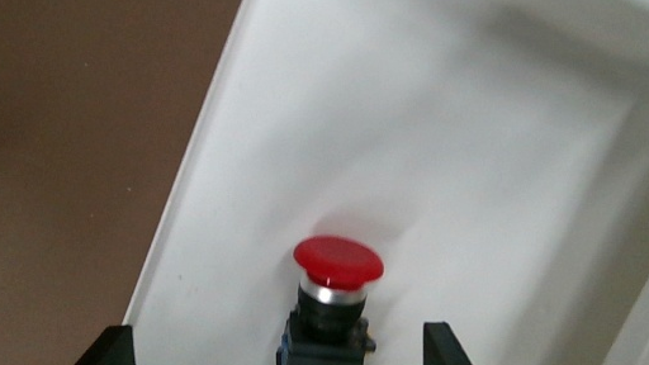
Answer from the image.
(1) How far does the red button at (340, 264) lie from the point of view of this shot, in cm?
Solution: That's 23 cm.
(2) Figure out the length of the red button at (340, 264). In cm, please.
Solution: It measures roughly 4 cm.
